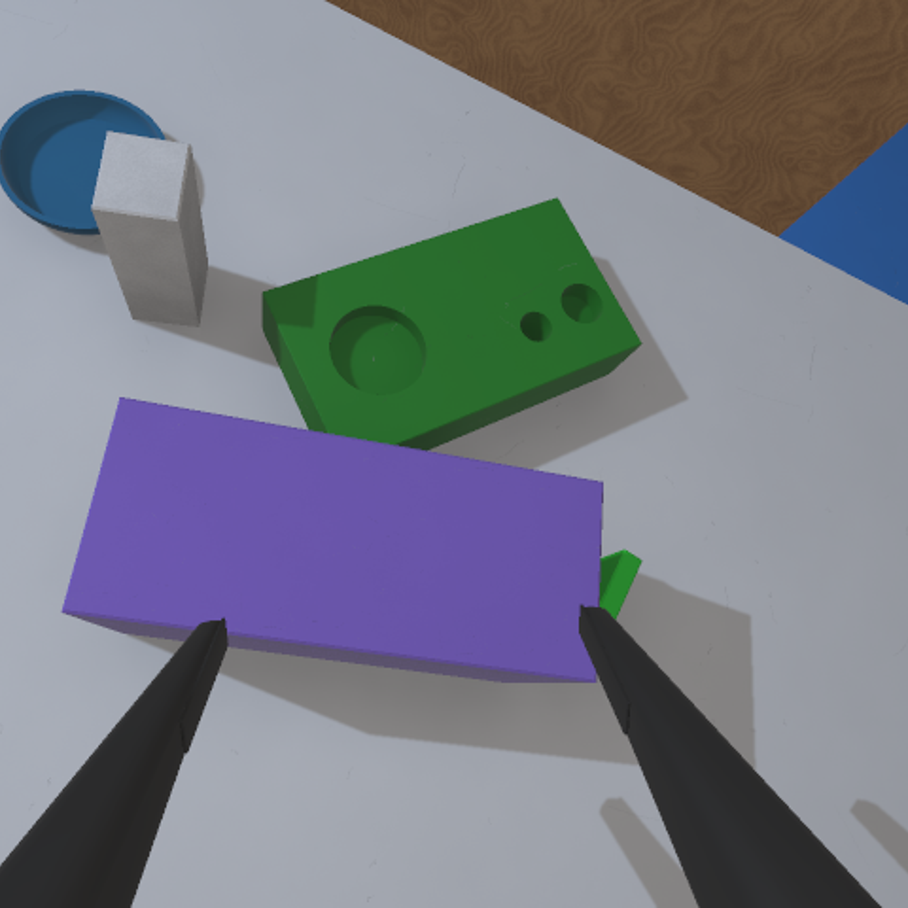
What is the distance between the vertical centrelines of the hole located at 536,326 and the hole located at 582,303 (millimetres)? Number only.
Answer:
25
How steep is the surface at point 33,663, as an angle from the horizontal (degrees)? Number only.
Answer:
0
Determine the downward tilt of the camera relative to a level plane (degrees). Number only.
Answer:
68
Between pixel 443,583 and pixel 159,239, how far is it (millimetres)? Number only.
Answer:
151
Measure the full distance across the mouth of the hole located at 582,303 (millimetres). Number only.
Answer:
19
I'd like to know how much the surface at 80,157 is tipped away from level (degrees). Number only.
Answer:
0
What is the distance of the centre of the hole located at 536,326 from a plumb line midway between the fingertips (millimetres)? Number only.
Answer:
148
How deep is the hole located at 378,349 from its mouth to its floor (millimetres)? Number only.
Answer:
9
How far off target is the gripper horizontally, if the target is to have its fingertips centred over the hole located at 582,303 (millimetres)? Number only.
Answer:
170
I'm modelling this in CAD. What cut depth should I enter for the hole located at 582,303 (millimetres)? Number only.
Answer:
11
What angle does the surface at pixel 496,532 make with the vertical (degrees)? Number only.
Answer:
90
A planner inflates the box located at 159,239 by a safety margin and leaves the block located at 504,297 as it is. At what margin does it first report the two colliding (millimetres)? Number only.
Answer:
26
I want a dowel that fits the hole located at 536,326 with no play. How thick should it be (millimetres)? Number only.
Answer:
14
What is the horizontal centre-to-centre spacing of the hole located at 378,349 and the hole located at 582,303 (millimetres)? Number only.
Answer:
92
